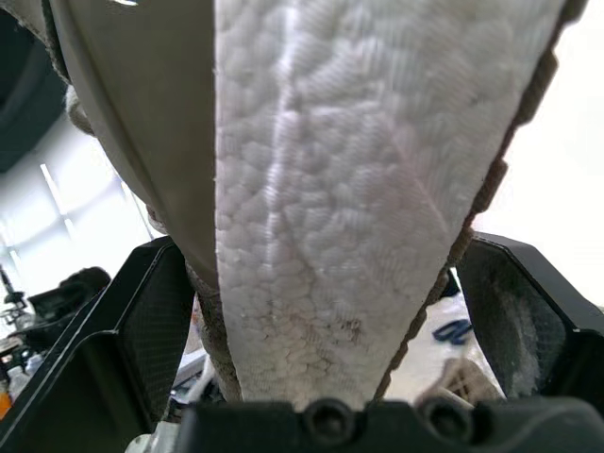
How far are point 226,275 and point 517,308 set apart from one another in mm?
57

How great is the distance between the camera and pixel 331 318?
0.071 m

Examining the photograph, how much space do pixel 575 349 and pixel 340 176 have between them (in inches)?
1.88

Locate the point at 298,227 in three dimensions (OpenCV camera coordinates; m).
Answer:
(0.000, 0.001, 0.061)

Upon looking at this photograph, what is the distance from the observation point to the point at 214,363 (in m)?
0.094

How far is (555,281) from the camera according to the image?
68 mm

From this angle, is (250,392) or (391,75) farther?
(250,392)

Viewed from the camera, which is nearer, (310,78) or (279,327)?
(310,78)

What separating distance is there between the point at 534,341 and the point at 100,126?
0.288 ft

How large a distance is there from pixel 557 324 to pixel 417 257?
0.084 feet

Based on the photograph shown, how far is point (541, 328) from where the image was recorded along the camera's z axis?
0.211 feet

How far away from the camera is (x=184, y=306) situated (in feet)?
0.283

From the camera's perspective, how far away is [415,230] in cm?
6.2

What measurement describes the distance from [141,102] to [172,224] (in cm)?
2.2

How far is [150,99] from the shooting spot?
6.1 centimetres

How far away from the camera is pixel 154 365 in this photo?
0.070 meters

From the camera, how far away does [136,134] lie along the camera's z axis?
6.3 cm

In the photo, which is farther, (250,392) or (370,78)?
(250,392)

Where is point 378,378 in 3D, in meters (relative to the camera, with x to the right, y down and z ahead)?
(0.019, 0.037, 0.085)

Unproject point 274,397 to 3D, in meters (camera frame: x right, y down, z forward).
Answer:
(-0.006, 0.042, 0.088)
